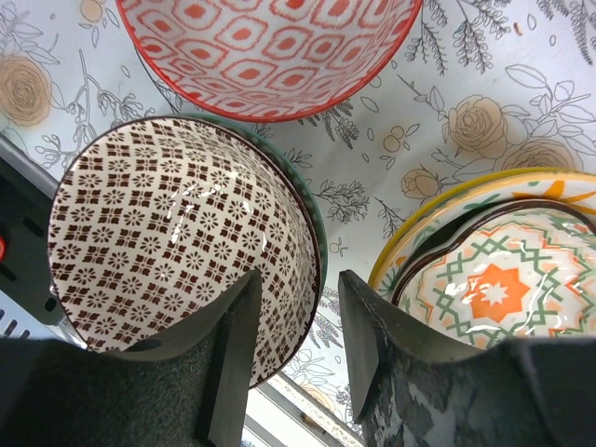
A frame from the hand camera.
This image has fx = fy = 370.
Prompt: Tell me the distance from the viewpoint to pixel (476, 95). In inches, please. A rough figure will do.
Response: 7

Prompt: How much is the distance from pixel (476, 95) to pixel (267, 411), in inches? A rough figure will do.
Response: 9

Prompt: Hey, which is nearer the camera, pixel (342, 385) or pixel (196, 299)?
Response: pixel (196, 299)

